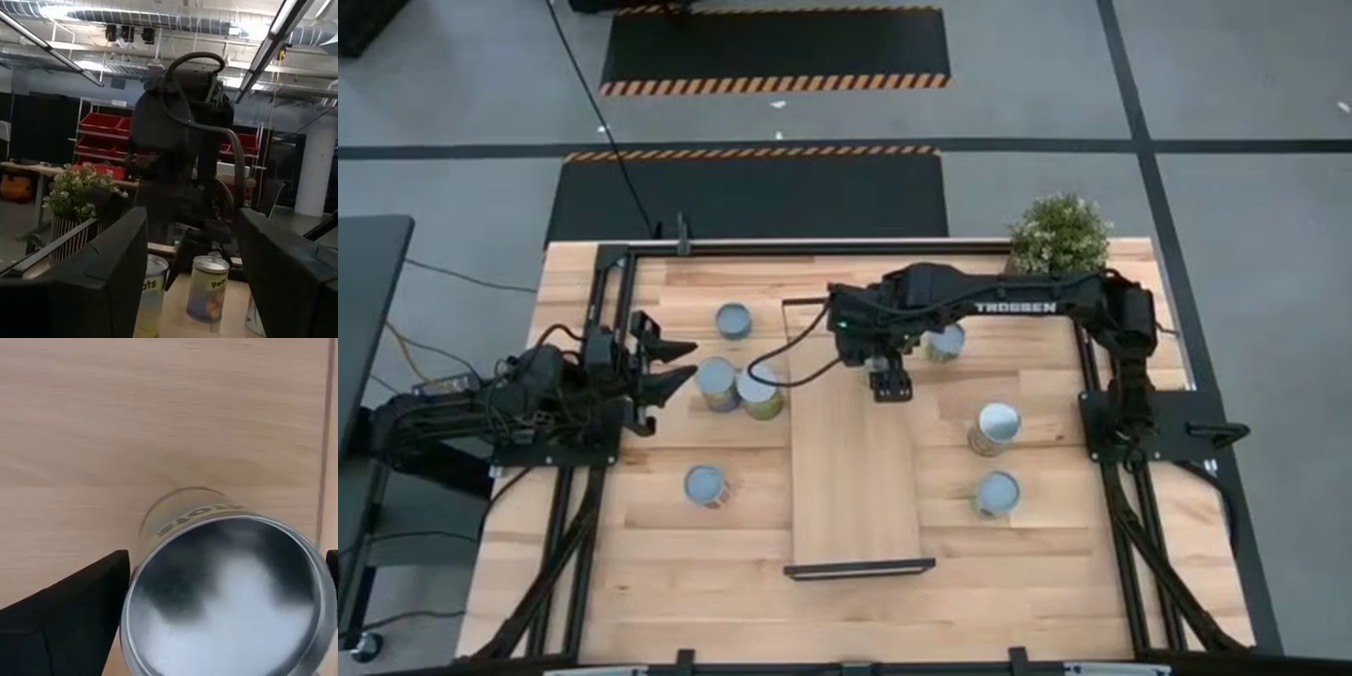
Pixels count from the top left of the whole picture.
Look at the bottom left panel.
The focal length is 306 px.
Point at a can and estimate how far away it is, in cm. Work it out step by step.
Position in the image: (229, 596)
Endpoints: (130, 581), (333, 581)
Size in pixels = 333 - 130 = 203 px
Physical size ≈ 6.4 cm
Distance from the camera = focal length * physical size / size in pixels = 306 * 6.4 / 203 = 9.6 cm
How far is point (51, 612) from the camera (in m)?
0.062
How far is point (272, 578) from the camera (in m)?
0.098
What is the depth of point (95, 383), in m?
0.169
